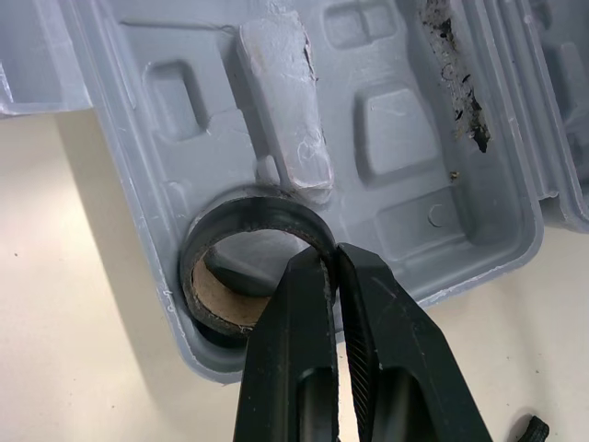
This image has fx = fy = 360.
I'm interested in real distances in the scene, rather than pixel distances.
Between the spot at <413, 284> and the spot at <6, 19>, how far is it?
around 12.7cm
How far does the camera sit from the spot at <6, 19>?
around 8.5cm
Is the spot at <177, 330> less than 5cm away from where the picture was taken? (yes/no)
no
